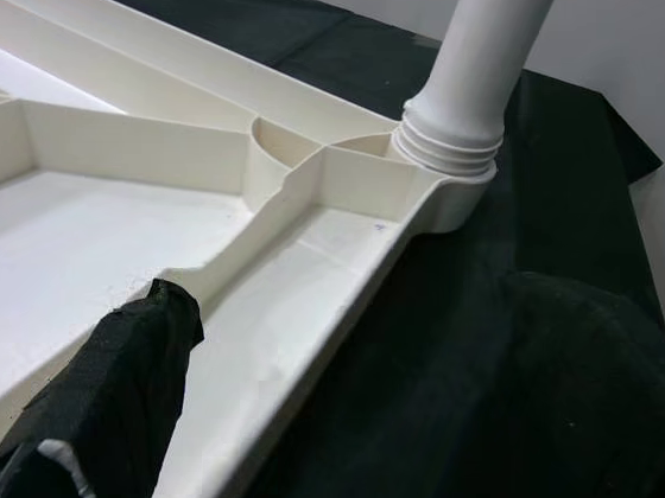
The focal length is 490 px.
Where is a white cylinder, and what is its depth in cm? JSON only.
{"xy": [449, 132], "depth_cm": 23.9}
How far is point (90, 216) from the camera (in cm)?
21.5
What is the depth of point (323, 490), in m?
0.142
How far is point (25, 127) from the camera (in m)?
0.216
